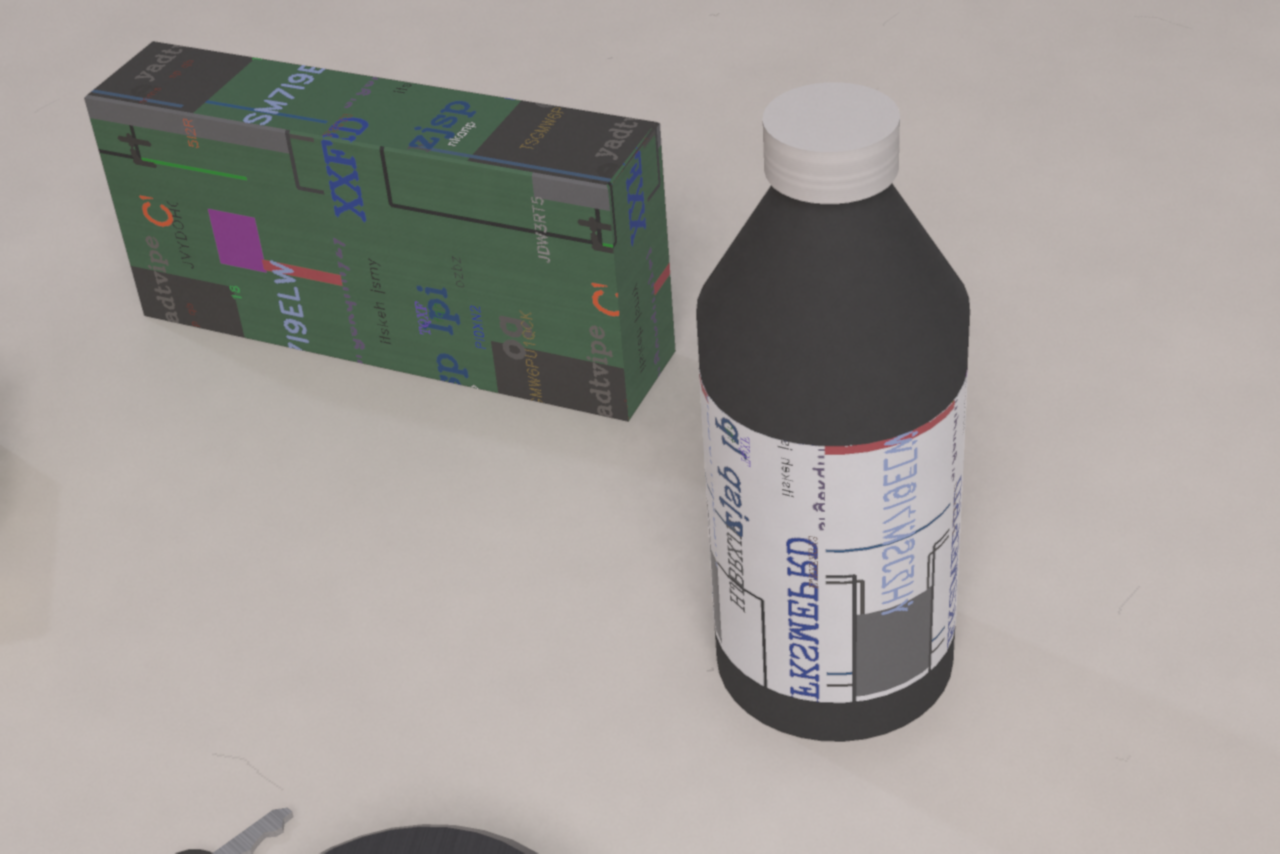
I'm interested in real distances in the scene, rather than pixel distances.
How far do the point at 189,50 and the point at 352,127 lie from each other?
8.3 cm

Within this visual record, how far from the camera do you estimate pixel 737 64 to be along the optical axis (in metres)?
0.796

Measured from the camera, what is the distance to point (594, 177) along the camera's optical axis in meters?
0.571

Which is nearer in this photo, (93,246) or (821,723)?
(821,723)

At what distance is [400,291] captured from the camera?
24.64 inches

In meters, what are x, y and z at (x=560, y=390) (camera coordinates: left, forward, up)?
(0.025, 0.624, 0.012)

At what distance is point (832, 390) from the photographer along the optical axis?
0.440m

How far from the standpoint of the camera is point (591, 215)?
575 millimetres

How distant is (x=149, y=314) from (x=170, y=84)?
8.9 centimetres

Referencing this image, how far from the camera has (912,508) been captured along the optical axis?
18.44 inches

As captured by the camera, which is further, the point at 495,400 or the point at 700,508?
the point at 495,400

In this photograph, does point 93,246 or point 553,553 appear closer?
point 553,553

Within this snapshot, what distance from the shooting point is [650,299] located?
616 millimetres

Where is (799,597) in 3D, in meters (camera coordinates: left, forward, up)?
(-0.039, 0.483, -0.042)

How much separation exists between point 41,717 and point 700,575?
0.186 metres

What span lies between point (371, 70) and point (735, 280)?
0.401 meters

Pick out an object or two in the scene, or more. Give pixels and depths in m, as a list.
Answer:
- bottle [833, 431]: 0.448 m

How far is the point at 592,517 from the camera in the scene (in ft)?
1.929
